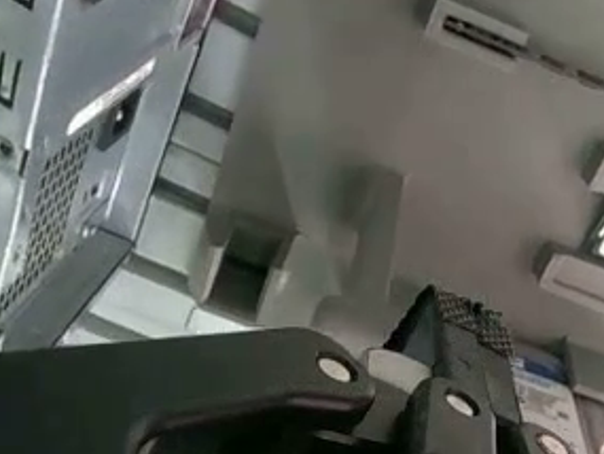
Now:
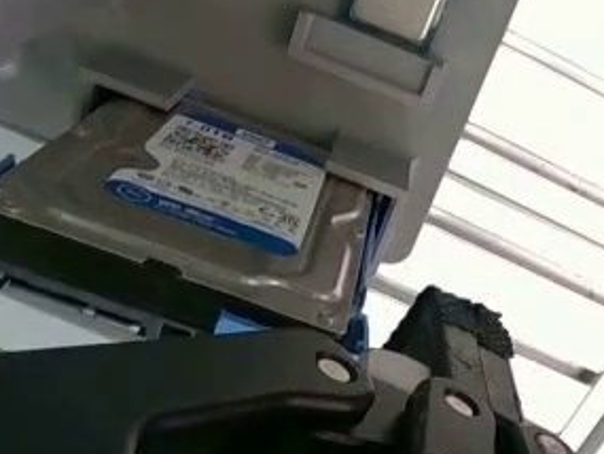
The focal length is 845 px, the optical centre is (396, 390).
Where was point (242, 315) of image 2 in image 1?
out of view
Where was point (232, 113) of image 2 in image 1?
hidden
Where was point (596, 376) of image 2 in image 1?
out of view
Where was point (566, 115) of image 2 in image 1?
out of view
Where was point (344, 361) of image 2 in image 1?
on the gripper
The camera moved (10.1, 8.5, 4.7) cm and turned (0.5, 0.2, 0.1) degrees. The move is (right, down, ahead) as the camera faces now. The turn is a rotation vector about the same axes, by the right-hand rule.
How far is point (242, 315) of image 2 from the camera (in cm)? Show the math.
In image 1: out of view, so can't triangulate
Depth ≈ 22.4 cm
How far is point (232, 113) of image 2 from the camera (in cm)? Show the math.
In image 1: hidden, so can't triangulate
Depth ≈ 34.0 cm
